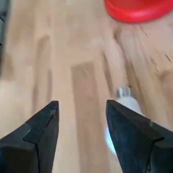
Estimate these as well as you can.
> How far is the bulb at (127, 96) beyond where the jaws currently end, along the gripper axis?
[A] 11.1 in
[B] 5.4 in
B
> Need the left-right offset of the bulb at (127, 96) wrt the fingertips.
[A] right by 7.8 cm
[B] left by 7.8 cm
A
